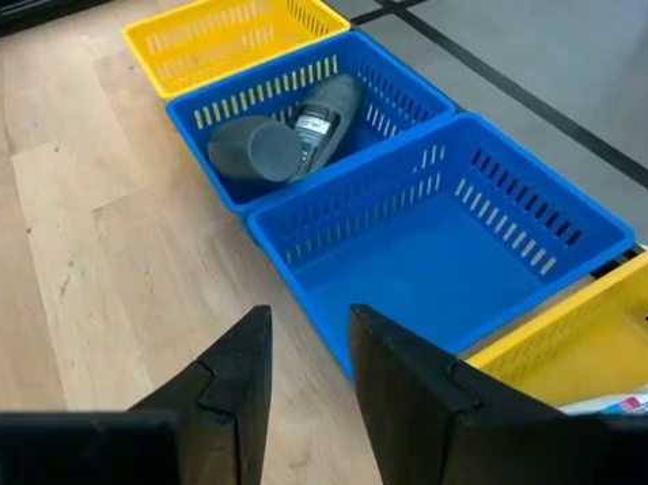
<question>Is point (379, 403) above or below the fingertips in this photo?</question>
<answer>below</answer>
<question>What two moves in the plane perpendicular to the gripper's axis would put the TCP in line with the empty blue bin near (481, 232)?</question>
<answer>right by 4.9 inches, down by 1.3 inches</answer>
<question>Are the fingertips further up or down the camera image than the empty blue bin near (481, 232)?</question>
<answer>down</answer>
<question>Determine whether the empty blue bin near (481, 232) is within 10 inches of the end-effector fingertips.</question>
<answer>yes</answer>
